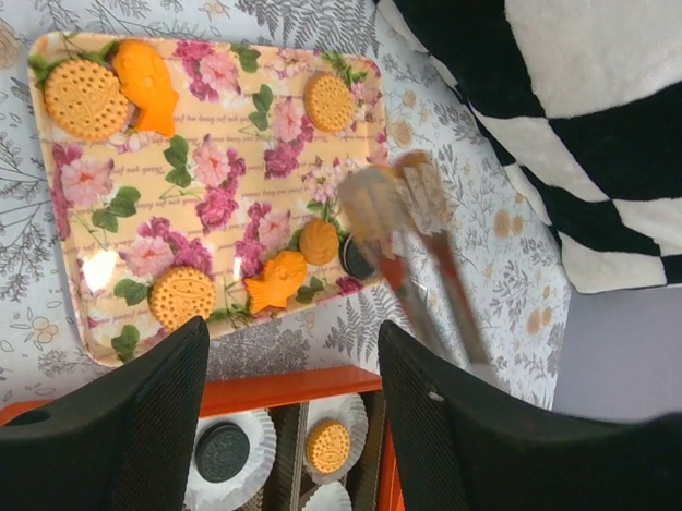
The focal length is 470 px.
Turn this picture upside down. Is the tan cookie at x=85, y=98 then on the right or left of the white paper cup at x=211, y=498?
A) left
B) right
B
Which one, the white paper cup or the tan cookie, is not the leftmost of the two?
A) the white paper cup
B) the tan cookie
A
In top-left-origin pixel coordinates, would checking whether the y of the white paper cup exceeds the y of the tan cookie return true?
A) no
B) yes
B
